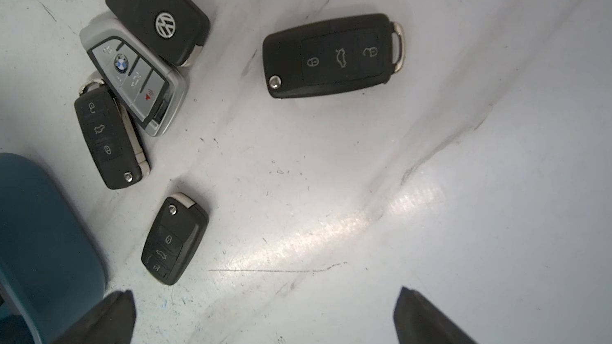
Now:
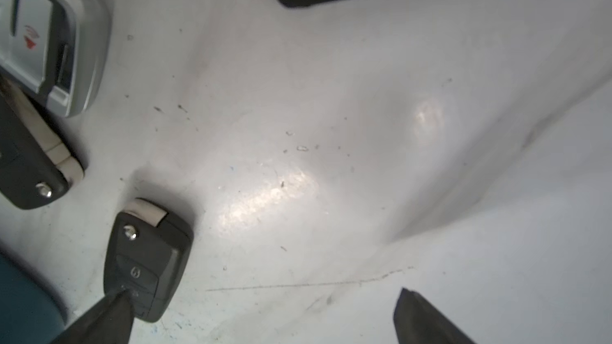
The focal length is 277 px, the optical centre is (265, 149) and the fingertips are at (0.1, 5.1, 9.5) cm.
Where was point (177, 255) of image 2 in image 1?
[197, 229]
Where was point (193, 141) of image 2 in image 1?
[218, 160]
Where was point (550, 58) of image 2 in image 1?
[405, 137]
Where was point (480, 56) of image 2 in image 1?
[371, 132]
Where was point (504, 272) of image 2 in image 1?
[403, 271]
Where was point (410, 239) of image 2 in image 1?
[343, 241]
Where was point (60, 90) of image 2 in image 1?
[154, 122]
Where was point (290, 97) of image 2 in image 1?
[275, 142]
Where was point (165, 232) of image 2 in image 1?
[193, 212]
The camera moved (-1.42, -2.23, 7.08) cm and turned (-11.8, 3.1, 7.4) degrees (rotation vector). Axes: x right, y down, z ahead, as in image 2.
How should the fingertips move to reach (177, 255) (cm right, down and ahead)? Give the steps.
Match in image 1: (197, 229)
Lens distortion: small
Corrected for the turn = (197, 229) rotated by (11.8, -3.1, -7.4) degrees = (191, 179)
Disparity in y = 179 − 255 = -76 px
Pixels from centre = 179 − 149 = 30 px
Depth = (focal length × move down − pixels from centre × move ahead) ÷ disparity = (277 × (-2.23) − 30 × 7.08) ÷ (-76) = (-617.71 − 212.4) ÷ (-76) = -830.11 ÷ (-76) = 10.9 cm
Right of the camera ≈ -3.5 cm
Down from the camera ≈ 3.9 cm
From the fingertips = (right, down, depth) − fingertips = (-3.5, 3.9, 10.9) − (0.1, 5.1, 9.5) = (-3.6, -1.2, 1.4) cm
Between the fingers? no
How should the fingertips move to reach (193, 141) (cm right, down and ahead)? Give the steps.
Match in image 1: (218, 160)
Lens distortion: small
Corrected for the turn = (218, 160) rotated by (11.8, -3.1, -7.4) degrees = (200, 110)
Disparity in y = 110 − 141 = -31 px
Pixels from centre = 110 − 149 = -39 px
Depth = (focal length × move down − pixels from centre × move ahead) ÷ disparity = (277 × (-2.23) − (-39) × 7.08) ÷ (-31) = (-617.71 − (-276.12)) ÷ (-31) = -341.59 ÷ (-31) = 11.0 cm
Right of the camera = (x − centre x) × depth ÷ focal length = (193 − 265) × 11.0 ÷ 277 = -2.9 cm
Down from the camera = (y − centre y) × depth ÷ focal length = (141 − 149) × 11.0 ÷ 277 = -0.3 cm
From the fingertips = (right, down, depth) − fingertips = (-2.9, -0.3, 11.0) − (0.1, 5.1, 9.5) = (-3.0, -5.4, 1.5) cm
Between the fingers? no
